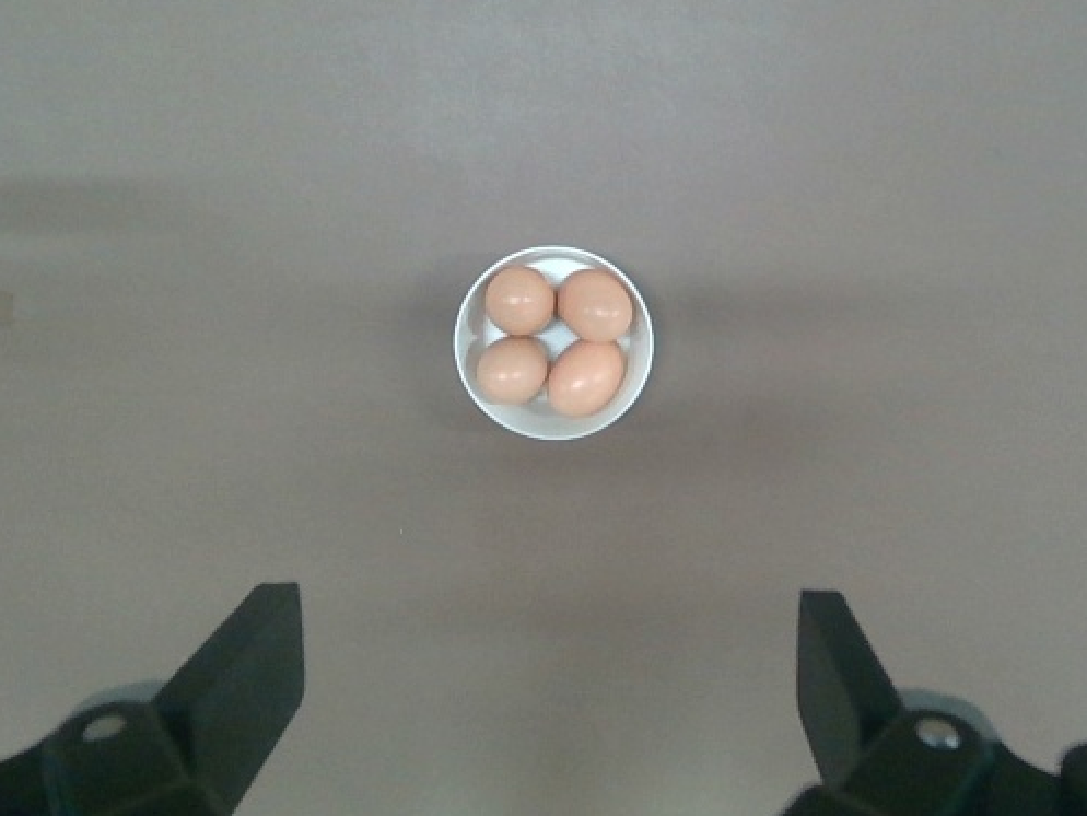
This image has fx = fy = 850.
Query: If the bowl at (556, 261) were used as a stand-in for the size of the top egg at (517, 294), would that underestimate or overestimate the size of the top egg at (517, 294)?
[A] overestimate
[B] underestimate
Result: [A]
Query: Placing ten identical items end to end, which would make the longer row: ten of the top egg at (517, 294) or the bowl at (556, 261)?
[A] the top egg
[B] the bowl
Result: [B]
